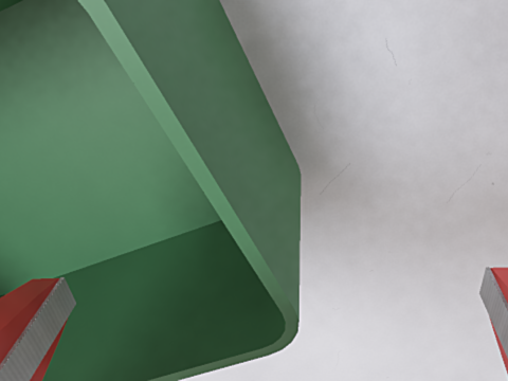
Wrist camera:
How far away does the bin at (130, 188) sit from the point where this was shot in cm? Number only.
13.9
How far away does the surface at (14, 282) sit from the point where this was shot in cm? Number only.
15.9
How far away does the surface at (485, 351) sit from the point where this was shot in cm? Number only.
19.5
